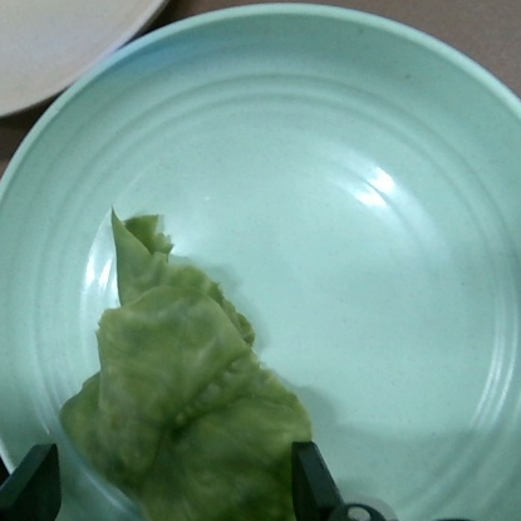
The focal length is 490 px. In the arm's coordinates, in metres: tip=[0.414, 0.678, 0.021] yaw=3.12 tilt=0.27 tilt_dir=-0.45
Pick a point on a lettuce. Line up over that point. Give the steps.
Lettuce: pixel (183, 421)
Going straight down, the gripper lands at: (175, 456)
Offset right in the picture ≈ 0.007 m
Offset up in the picture ≈ 0.016 m
Picture right, in the arm's axes = (cos(yaw), sin(yaw)) = (cos(3.12), sin(3.12)) = (-1.000, 0.022)
Picture up, in the arm's axes = (-sin(yaw), cos(yaw)) = (-0.022, -1.000)
Move = offset right × picture right + offset up × picture up = 0.007 × (-1.000, 0.022) + 0.016 × (-0.022, -1.000) = (-0.007, -0.016) m
Goal = tip + move = (0.414, 0.678) + (-0.007, -0.016) = (0.407, 0.662) m
Length of the move = √((-0.007)² + (-0.016)²) = 0.017 m
Lined up already (within 0.02 m)? 0.017 < 0.02, so yes
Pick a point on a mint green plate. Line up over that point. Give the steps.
Mint green plate: pixel (396, 221)
Going straight down, the gripper lands at: (175, 456)
Offset right in the picture ≈ 0.072 m
Offset up in the picture ≈ 0.078 m
Picture right, in the arm's axes = (cos(yaw), sin(yaw)) = (cos(3.12), sin(3.12)) = (-1.000, 0.022)
Picture up, in the arm's axes = (-sin(yaw), cos(yaw)) = (-0.022, -1.000)
Move = offset right × picture right + offset up × picture up = 0.072 × (-1.000, 0.022) + 0.078 × (-0.022, -1.000) = (-0.074, -0.076) m
Goal = tip + move = (0.414, 0.678) + (-0.074, -0.076) = (0.340, 0.602) m
Length of the move = √((-0.074)² + (-0.076)²) = 0.106 m
Lined up already (within 0.02 m)? 0.106 ≥ 0.02, so no
